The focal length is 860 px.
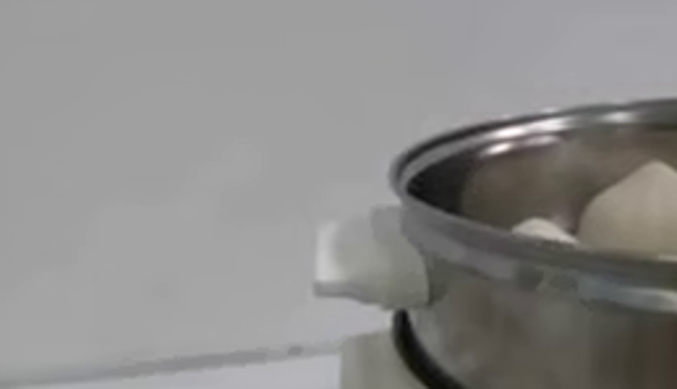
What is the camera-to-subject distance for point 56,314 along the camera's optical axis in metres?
0.703

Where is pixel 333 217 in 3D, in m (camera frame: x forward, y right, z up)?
(0.699, -0.004, -0.021)

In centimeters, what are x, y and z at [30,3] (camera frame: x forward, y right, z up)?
(65.1, -22.2, 13.5)

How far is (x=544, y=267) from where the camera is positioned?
0.263 m

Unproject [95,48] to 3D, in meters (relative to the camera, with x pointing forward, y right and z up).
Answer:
(0.660, -0.179, 0.105)

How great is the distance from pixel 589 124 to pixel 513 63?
0.676 ft

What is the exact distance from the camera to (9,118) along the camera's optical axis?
668 mm

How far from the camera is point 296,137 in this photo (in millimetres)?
683

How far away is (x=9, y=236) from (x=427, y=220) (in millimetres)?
472

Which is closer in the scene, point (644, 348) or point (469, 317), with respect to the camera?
point (644, 348)

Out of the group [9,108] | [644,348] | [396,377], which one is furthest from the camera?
[9,108]

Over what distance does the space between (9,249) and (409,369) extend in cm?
44.9

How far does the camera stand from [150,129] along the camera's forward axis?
0.676 m

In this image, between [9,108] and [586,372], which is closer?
[586,372]

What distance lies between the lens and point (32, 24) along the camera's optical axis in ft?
2.147

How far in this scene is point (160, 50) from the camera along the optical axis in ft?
2.176

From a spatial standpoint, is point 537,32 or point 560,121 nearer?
point 560,121

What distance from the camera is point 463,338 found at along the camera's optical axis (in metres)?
0.310

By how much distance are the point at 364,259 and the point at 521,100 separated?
0.383 m

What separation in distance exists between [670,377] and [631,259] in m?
0.038

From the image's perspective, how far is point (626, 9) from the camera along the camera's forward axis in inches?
26.42

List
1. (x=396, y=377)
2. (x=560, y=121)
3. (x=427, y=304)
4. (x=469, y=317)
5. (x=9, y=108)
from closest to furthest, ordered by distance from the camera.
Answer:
(x=469, y=317) → (x=427, y=304) → (x=396, y=377) → (x=560, y=121) → (x=9, y=108)

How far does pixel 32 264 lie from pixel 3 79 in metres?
0.144
